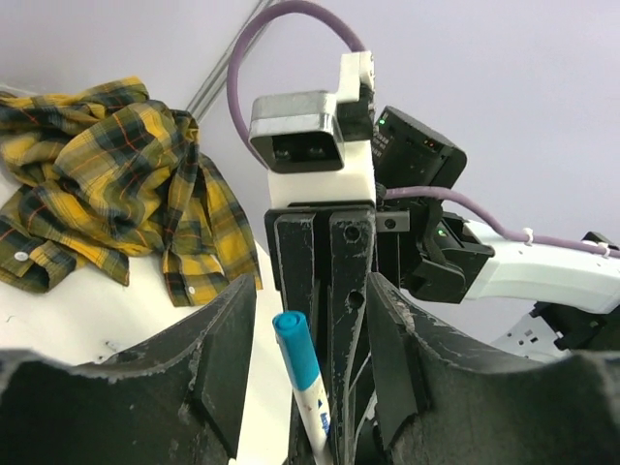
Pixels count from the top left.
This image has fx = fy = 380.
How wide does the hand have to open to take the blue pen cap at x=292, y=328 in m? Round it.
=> 0.01m.
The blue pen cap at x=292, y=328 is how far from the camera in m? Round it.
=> 0.13m.
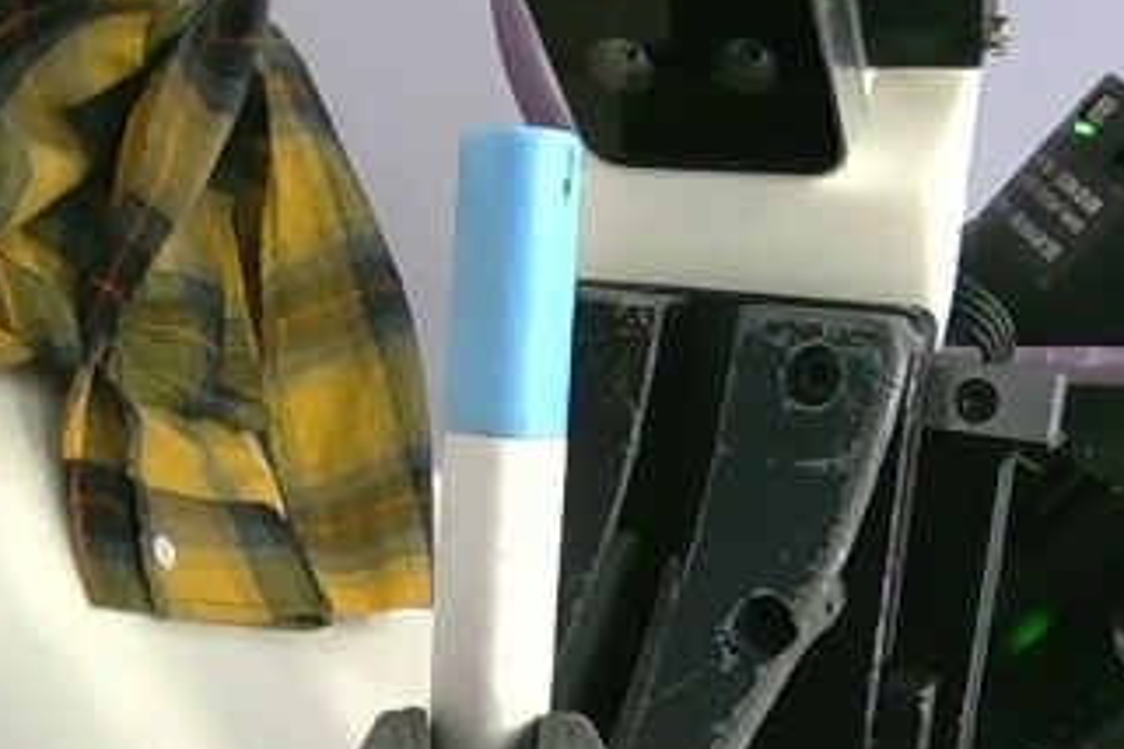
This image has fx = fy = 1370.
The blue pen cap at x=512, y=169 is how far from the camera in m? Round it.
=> 0.13m.
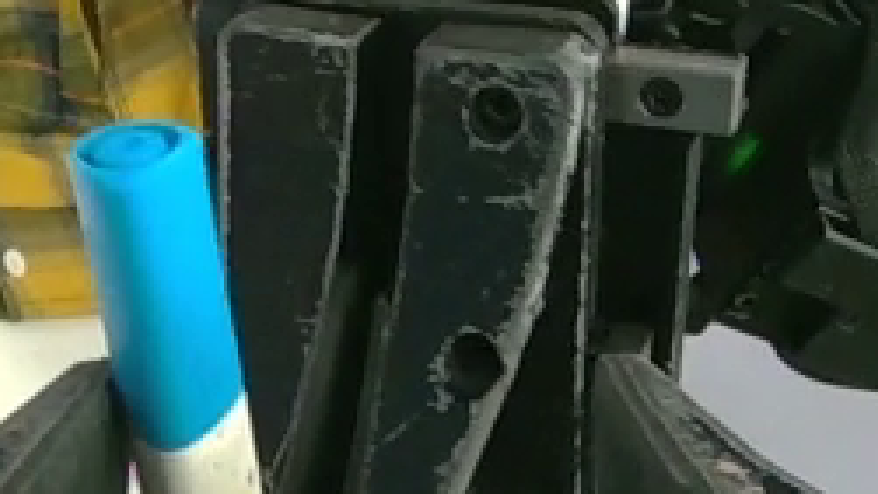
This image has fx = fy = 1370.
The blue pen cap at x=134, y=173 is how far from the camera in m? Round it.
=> 0.12m.
